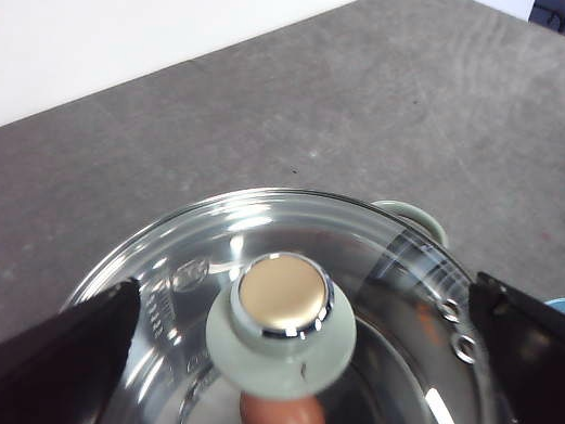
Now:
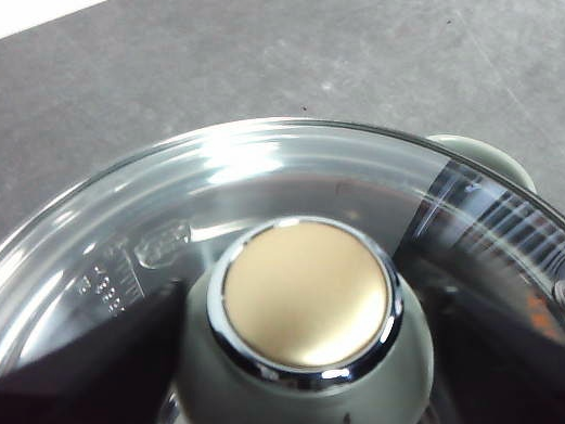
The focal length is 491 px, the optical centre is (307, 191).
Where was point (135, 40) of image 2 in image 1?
[159, 113]
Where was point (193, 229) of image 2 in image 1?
[211, 264]
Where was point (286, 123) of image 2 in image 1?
[276, 191]
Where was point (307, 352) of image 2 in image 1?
[280, 321]
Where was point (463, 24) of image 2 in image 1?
[426, 104]
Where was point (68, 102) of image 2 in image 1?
[106, 164]
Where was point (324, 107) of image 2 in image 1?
[311, 171]
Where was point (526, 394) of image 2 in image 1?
on the gripper
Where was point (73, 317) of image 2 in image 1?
hidden
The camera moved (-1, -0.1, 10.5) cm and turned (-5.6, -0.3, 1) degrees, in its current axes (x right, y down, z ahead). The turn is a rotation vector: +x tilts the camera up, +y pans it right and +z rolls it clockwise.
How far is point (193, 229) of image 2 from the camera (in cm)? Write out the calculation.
In image 1: (211, 264)
Lens distortion: small
With the camera's turn undone = (211, 264) rotated by (5.6, 0.3, -1) degrees = (215, 217)
Parallax in x = 215 - 193 = 22 px
Pixels from centre = 215 - 307 = -92 px
Depth = (focal length * move right - pixels from centre * move ahead) / parallax = (491 * (-1) - (-92) * 10.5) / 22 = (-491 - (-966)) / 22 = 475 / 22 = 21.6 cm
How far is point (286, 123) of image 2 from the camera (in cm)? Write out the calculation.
In image 1: (276, 191)
Lens distortion: small
With the camera's turn undone = (276, 191) rotated by (5.6, 0.3, -1) degrees = (278, 143)
Parallax in y = 143 - 123 = 20 px
Pixels from centre = 143 - 191 = -48 px
Depth = (focal length * move down - pixels from centre * move ahead) / parallax = (491 * (-0.1) - (-48) * 10.5) / 20 = (-49.1 - (-504)) / 20 = 454.9 / 20 = 22.7 cm
